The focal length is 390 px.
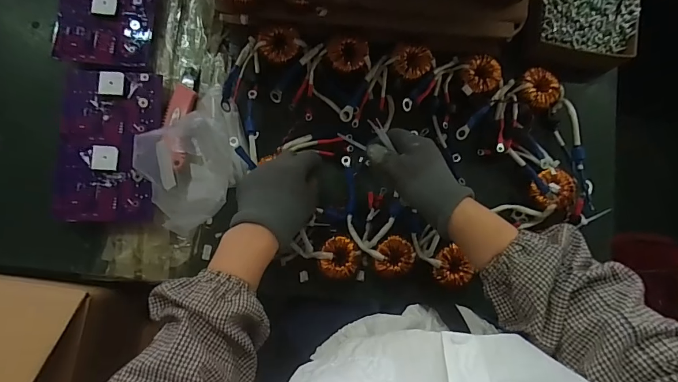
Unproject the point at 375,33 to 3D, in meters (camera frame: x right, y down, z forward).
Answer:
(0.050, -0.214, 0.529)

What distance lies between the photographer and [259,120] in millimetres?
547

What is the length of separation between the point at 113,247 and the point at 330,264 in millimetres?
294

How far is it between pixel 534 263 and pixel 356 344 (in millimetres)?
160

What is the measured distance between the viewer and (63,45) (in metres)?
0.518

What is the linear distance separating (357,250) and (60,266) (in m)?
0.575

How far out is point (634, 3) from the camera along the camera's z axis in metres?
0.518

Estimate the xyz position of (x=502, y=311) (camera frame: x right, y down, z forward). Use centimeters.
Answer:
(14.9, 10.9, 35.3)

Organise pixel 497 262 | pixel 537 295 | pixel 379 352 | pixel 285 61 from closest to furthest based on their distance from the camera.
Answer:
pixel 379 352
pixel 537 295
pixel 497 262
pixel 285 61

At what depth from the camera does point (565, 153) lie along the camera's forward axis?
0.535m

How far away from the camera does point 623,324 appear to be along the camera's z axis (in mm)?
277

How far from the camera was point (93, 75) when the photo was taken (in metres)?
0.516

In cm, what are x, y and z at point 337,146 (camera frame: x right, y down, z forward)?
(-0.2, -6.1, 53.5)

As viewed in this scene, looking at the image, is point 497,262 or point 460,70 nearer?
point 497,262

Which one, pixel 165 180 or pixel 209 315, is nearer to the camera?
pixel 209 315

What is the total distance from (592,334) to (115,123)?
57.1cm

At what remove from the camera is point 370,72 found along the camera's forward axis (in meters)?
0.536

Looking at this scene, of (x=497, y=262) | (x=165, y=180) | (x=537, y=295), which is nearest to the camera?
(x=537, y=295)

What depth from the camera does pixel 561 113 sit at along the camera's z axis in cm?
54.1

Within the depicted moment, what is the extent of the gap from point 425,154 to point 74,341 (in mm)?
464

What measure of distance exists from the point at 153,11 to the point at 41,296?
0.425m

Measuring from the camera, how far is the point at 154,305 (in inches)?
14.13

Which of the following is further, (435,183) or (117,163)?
(117,163)
